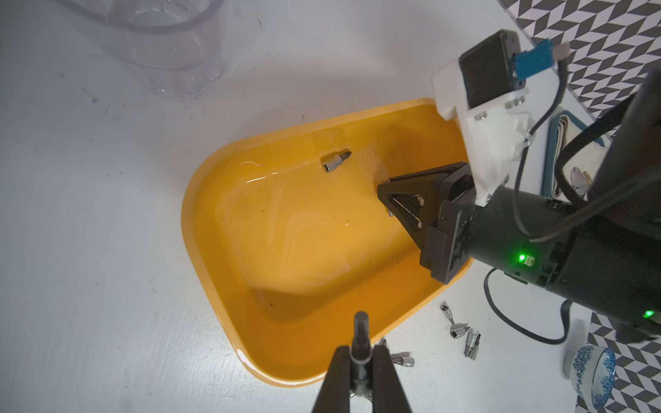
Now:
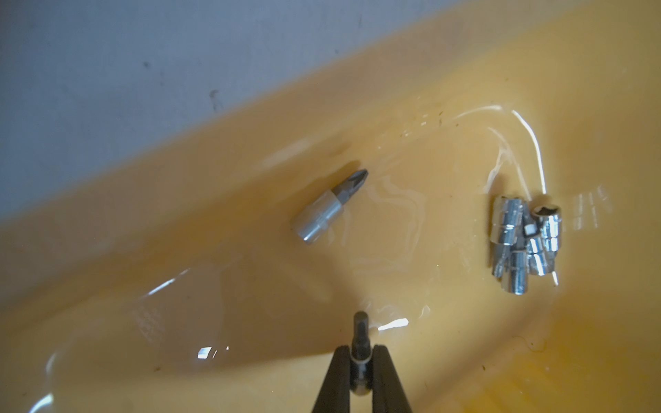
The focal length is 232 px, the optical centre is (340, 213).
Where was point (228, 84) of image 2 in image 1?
[295, 108]
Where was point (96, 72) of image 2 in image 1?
[258, 96]
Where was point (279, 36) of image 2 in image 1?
[313, 97]
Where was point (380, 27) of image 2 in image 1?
[346, 101]
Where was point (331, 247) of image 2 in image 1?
[323, 175]
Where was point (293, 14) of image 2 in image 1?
[318, 92]
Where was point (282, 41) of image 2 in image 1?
[314, 99]
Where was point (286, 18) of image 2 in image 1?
[316, 92]
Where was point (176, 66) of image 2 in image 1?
[280, 99]
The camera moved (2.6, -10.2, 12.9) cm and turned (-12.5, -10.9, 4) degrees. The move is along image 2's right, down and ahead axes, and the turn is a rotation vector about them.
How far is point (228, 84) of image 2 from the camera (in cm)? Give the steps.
Same point in image 1: (295, 108)
Lens distortion: small, but non-square pixels can throw off triangulation
Depth by eye ≈ 7.8 cm
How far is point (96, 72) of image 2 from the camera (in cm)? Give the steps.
Same point in image 1: (258, 96)
Lens distortion: small, but non-square pixels can throw off triangulation
Depth by eye ≈ 6.8 cm
